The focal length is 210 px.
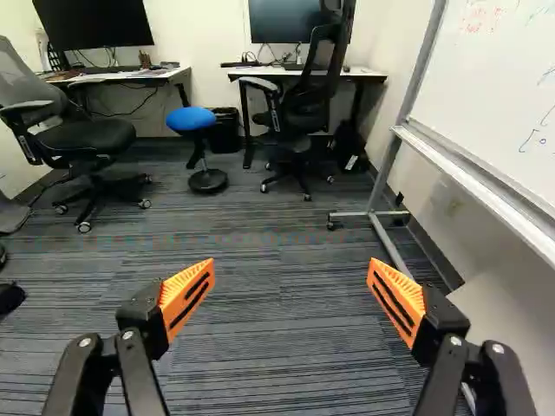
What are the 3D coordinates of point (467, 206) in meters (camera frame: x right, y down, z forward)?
(0.883, -0.049, 0.984)

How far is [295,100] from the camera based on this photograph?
49.60 inches

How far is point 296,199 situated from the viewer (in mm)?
1665

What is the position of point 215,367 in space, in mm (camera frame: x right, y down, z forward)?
(-278, 604, 816)

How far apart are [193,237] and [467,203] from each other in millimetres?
1535

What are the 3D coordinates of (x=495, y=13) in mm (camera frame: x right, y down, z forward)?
(596, -576, 541)

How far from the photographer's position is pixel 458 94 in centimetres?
68.6

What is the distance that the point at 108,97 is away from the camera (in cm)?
208.9

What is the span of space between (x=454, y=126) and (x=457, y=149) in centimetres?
8.4

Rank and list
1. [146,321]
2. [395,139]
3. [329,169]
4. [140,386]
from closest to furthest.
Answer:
[140,386] → [146,321] → [395,139] → [329,169]

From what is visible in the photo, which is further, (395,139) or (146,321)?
(395,139)

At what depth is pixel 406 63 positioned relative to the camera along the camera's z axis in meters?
1.415

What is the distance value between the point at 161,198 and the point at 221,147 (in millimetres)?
897

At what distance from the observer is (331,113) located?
223.4 centimetres

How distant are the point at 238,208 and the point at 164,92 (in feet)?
5.192

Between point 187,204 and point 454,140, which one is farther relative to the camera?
point 187,204

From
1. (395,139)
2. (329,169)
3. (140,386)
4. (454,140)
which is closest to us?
(140,386)

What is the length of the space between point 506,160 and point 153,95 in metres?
2.723

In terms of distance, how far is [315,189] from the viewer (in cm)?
178.4

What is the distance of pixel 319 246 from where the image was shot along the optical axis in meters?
1.299

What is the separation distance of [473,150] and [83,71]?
108.77 inches

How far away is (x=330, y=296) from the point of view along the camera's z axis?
3.436ft

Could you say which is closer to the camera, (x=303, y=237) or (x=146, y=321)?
(x=146, y=321)
